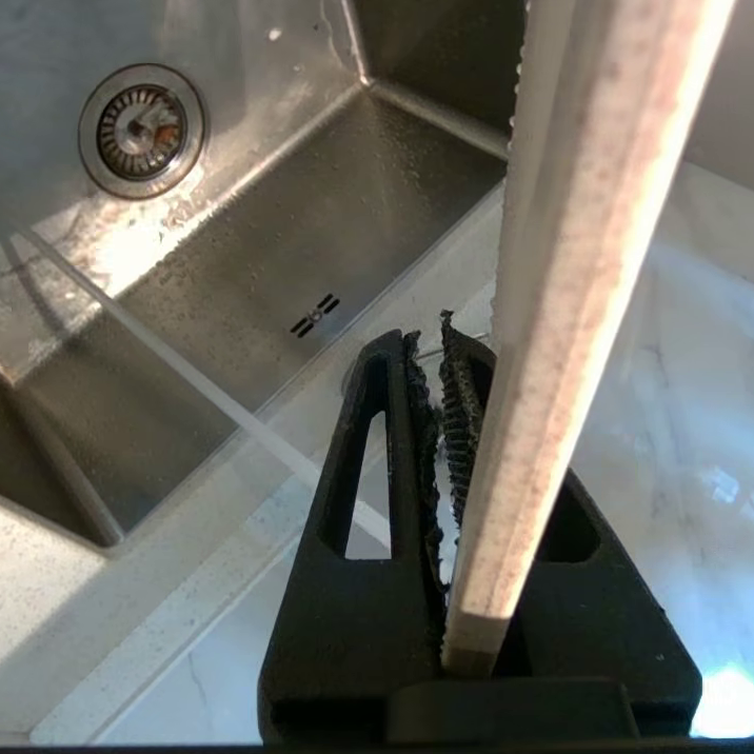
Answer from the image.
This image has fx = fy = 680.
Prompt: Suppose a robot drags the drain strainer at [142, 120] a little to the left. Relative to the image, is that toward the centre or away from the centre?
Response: away from the centre

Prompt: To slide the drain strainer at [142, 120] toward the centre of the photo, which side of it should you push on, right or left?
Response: left

